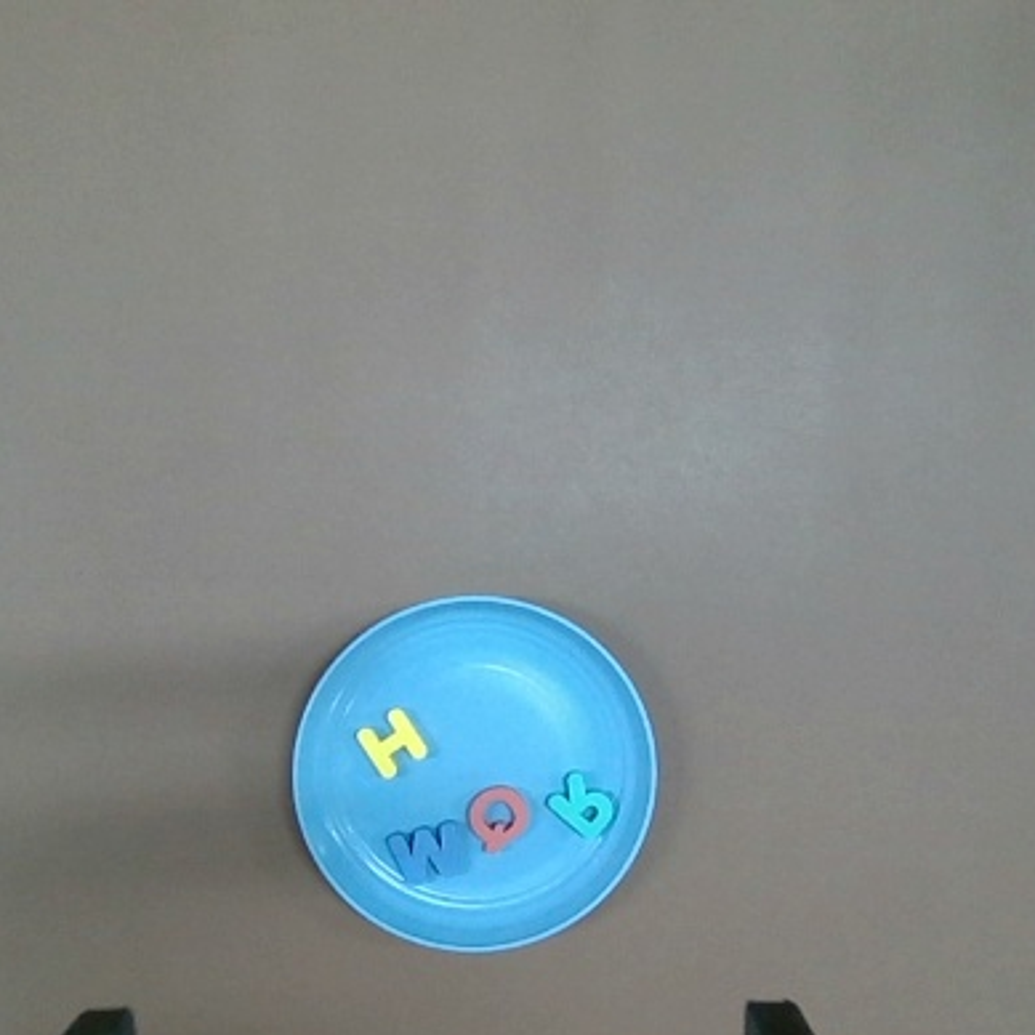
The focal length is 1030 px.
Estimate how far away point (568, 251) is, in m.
0.552
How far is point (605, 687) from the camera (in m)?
0.567
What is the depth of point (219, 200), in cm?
54.4
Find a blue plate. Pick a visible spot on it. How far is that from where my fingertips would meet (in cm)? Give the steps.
Where the fingertips would meet: pixel (443, 1017), depth ~ 16.4 cm
Blue plate: pixel (472, 756), depth ~ 57.6 cm
Forward = object depth - fingertip depth = 57.6 - 16.4 = 41.2 cm
Right of the fingertips ~ -1.1 cm
Down from the fingertips ~ 0.4 cm
Total distance = sqrt(forward**2 + right**2 + down**2) = sqrt(41.2**2 + (-1.1)**2 + 0.4**2) = 41.2 cm
